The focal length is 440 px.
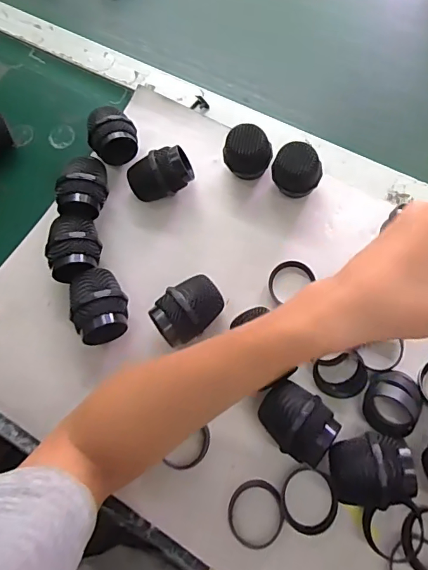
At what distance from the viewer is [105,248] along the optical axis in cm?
45.5

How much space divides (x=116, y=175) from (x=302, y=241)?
0.21 m

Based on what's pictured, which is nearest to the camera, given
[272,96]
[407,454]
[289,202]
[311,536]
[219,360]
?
[219,360]

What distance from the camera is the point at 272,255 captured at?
441 mm

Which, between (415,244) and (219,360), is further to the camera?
(219,360)

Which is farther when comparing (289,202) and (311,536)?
(289,202)

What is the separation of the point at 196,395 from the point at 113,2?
518mm

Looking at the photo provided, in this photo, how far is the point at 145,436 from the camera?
1.122ft

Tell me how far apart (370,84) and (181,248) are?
12.71 inches

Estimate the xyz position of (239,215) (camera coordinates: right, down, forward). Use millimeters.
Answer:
(27, -74, 450)

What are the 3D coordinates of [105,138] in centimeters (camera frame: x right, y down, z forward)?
(-10.8, -15.0, 43.3)

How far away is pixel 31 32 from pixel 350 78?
409 millimetres

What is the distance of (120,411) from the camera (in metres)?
0.33

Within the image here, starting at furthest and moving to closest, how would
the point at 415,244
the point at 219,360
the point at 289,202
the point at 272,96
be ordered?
the point at 272,96, the point at 289,202, the point at 219,360, the point at 415,244

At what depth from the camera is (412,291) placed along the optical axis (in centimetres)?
24.1

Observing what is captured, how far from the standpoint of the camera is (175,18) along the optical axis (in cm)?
52.2

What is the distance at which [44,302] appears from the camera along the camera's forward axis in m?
0.46

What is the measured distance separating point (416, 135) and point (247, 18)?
10.46 inches

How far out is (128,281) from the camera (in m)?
0.44

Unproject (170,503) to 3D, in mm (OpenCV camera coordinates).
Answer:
(-33, 170, 418)

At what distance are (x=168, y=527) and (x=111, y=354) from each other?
5.67 inches

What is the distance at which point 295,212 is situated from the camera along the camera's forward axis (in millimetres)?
444

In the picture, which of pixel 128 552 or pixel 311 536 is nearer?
pixel 311 536
